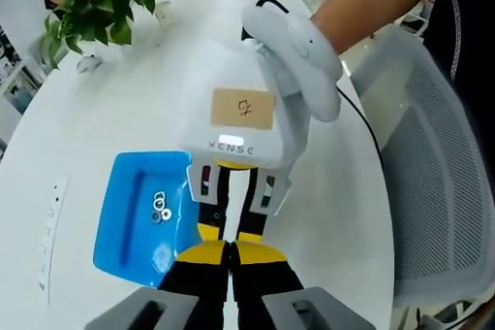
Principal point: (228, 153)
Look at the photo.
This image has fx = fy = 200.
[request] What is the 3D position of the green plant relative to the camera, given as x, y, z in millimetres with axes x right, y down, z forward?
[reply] (-302, -320, 308)
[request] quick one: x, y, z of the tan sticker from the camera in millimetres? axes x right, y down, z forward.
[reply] (3, -16, 83)
